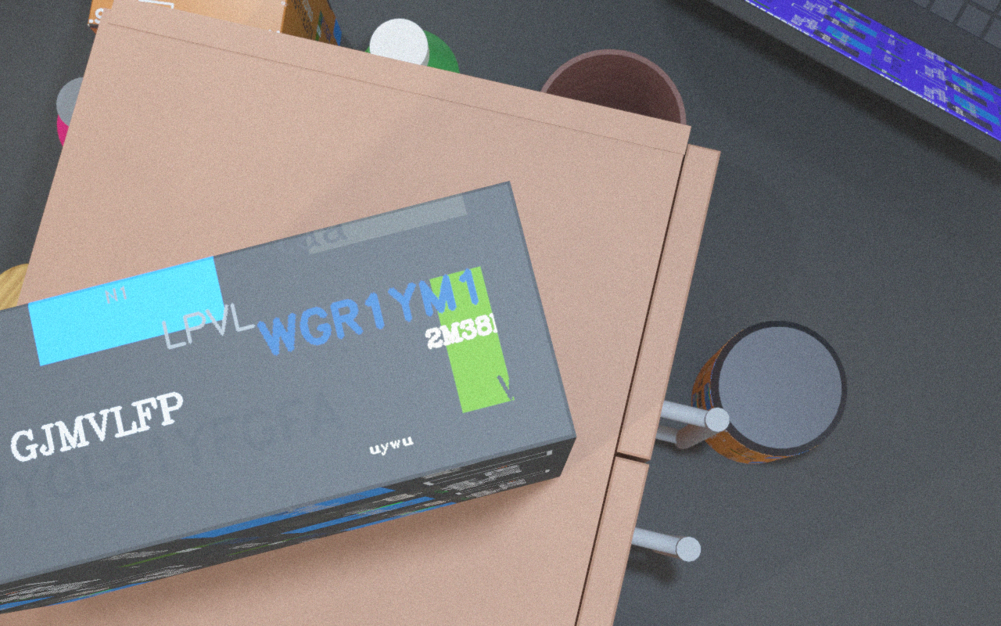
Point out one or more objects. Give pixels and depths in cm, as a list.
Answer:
- can [773, 392]: 76.8 cm

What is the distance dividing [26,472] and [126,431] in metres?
0.02

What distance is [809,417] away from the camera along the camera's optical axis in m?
0.77

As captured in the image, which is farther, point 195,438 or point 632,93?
point 632,93

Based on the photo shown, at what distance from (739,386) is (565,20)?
0.935 ft

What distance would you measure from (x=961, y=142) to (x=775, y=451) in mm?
266

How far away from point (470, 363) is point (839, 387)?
500 millimetres

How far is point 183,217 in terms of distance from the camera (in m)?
0.60

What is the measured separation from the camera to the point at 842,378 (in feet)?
2.52

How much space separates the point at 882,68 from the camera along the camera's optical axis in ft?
2.39

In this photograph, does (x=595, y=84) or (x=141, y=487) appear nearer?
(x=141, y=487)

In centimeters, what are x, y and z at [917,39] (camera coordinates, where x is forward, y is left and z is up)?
(89.5, -26.3, 17.2)

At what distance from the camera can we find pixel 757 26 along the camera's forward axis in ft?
2.33

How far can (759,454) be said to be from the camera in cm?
77.4

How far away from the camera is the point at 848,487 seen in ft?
2.85

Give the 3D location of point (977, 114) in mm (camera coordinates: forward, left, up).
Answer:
(740, -248, 103)

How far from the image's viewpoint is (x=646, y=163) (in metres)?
0.60

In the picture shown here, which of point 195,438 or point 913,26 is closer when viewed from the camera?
point 195,438
